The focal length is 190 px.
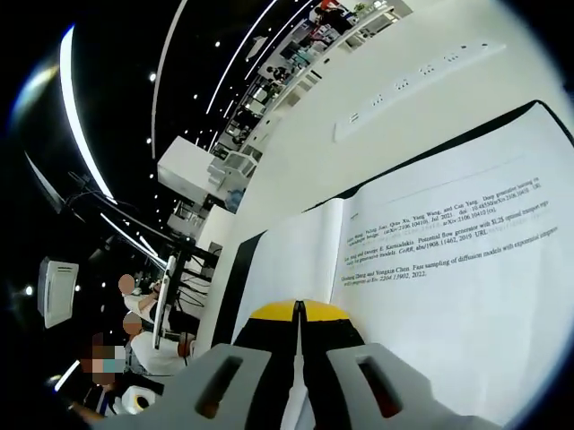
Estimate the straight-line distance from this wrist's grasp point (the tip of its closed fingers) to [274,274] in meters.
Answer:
0.081

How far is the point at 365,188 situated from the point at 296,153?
261 millimetres

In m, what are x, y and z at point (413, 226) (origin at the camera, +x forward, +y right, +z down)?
(0.087, 0.064, 0.004)

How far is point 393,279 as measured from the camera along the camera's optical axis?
0.084 m

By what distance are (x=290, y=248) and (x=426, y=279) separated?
5.76 inches

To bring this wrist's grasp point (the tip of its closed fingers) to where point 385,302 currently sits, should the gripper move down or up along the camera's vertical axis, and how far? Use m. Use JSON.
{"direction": "up", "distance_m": 0.020}

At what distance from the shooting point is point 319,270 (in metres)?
0.137

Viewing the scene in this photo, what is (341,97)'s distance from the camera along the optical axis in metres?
0.321

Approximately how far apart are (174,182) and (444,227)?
4.980 meters

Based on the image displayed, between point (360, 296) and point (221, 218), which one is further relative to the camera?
point (221, 218)

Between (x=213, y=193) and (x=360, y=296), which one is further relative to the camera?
(x=213, y=193)

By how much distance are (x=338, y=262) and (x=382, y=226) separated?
3.9 cm

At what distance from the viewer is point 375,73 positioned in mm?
243

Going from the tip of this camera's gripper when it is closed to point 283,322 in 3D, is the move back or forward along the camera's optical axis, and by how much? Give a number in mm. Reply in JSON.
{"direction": "back", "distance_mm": 46}

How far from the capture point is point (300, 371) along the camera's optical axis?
0.323 ft

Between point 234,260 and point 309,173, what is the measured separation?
0.793 ft

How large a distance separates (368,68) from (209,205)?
15.063 ft

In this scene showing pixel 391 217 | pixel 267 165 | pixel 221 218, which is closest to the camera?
pixel 391 217

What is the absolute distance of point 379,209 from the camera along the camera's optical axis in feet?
0.367

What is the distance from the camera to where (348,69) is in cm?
39.3

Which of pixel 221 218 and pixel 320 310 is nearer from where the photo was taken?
pixel 320 310

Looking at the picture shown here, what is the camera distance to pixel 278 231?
250mm

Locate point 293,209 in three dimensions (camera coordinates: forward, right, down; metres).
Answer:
(0.253, -0.001, -0.013)

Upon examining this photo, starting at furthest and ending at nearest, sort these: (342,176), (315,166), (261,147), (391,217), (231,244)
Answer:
1. (261,147)
2. (231,244)
3. (315,166)
4. (342,176)
5. (391,217)

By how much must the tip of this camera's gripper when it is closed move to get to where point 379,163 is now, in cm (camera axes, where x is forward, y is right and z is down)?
(2.5, 7.1, -11.1)

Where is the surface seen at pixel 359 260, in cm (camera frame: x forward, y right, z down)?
(10.8, 3.9, 2.5)

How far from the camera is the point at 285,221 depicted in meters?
0.246
